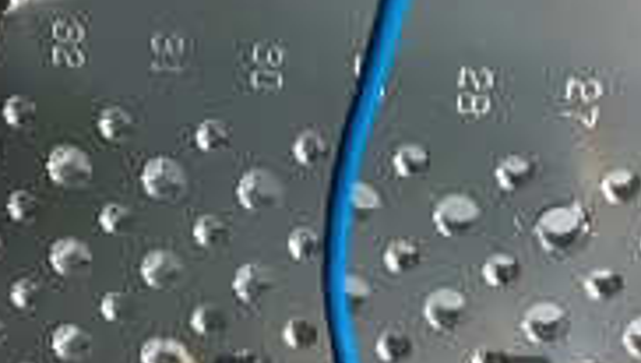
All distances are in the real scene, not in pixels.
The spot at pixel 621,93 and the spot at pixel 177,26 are 85mm apart.
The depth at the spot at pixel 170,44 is 209mm.
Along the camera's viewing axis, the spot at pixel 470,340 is 213mm out.
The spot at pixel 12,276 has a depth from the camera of 230mm.
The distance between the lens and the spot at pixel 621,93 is 194mm.
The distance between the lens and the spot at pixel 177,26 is 208mm.
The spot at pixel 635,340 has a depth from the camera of 208mm.
